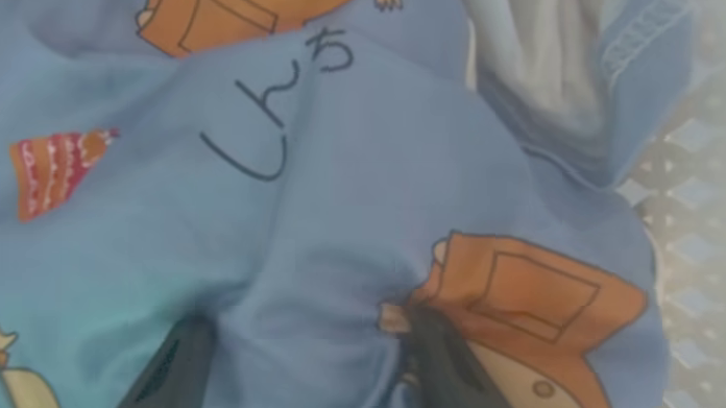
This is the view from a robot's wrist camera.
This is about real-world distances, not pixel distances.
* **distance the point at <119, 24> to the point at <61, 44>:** 1.1 cm
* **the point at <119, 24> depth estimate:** 9.8 cm
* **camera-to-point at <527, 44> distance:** 10.7 cm
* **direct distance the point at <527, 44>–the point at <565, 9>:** 1.3 cm
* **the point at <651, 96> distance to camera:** 11.2 cm
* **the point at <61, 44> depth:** 9.4 cm
